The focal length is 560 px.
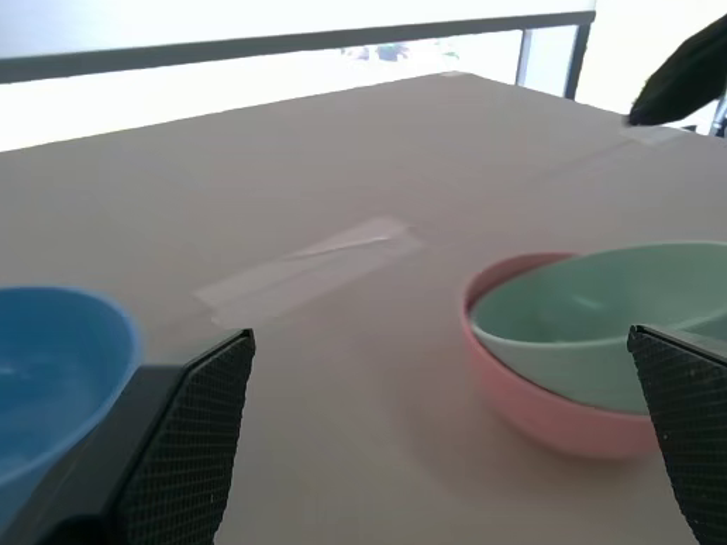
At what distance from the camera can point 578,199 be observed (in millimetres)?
509

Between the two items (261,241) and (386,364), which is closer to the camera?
(386,364)

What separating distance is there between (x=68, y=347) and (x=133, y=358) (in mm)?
65

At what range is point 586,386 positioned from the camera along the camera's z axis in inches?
8.50

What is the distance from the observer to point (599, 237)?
44.4cm

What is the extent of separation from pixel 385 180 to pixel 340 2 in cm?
64.5

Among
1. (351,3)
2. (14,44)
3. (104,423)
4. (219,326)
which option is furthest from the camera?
(351,3)

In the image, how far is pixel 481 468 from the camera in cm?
24.9

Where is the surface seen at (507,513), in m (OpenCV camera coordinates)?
(0.061, 0.103, 0.229)

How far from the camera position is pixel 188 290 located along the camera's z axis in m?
0.379

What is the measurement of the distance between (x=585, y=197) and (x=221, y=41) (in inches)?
26.98

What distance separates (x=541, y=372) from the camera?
225 millimetres

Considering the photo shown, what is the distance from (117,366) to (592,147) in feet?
1.853

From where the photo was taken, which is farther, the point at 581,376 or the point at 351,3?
the point at 351,3

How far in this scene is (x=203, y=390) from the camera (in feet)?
0.263

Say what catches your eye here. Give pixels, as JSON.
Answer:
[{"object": "pink bowl", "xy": [561, 428]}]

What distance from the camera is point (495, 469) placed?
0.812 ft

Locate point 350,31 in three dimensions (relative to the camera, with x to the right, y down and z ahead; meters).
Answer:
(-0.024, -0.459, 1.078)
